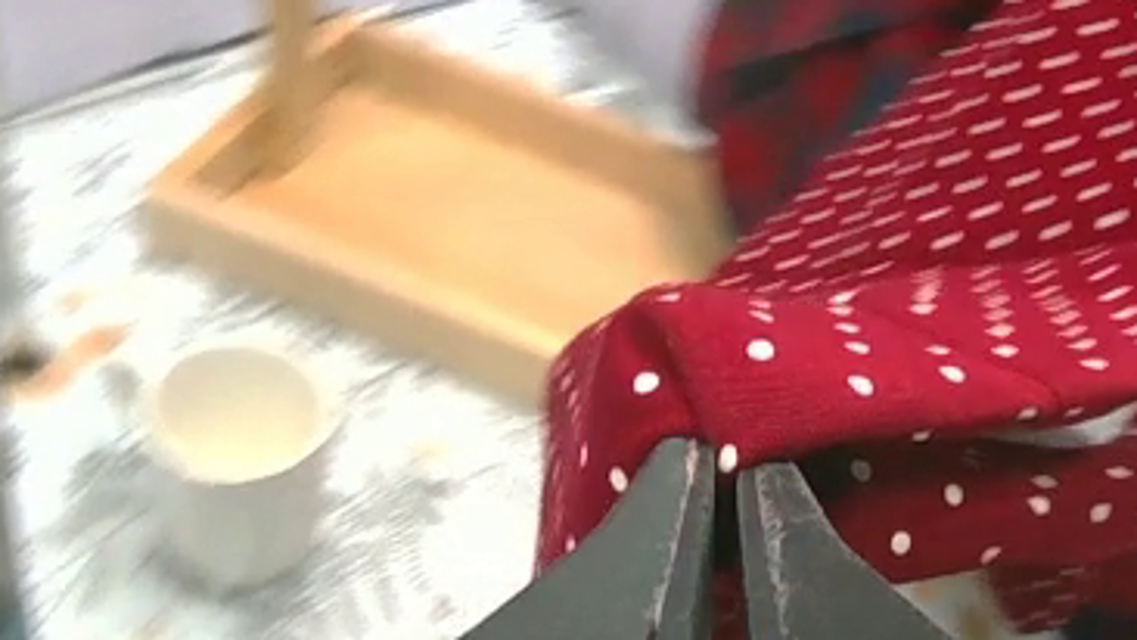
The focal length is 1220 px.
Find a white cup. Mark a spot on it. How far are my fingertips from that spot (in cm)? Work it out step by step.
Where the fingertips would meet: at (725, 463), depth: about 14.9 cm
White cup: at (234, 414), depth: about 56.9 cm
Ahead = object depth - fingertip depth = 56.9 - 14.9 = 42.0 cm
Right of the fingertips: about -23.4 cm
Down from the fingertips: about 2.8 cm
Distance = sqrt(ahead^2 + right^2 + down^2) = sqrt(42.0^2 + (-23.4)^2 + 2.8^2) = 48.2 cm
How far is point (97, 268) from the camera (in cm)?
72.0
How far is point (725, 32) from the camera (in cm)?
77.6
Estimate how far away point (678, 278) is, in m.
0.846
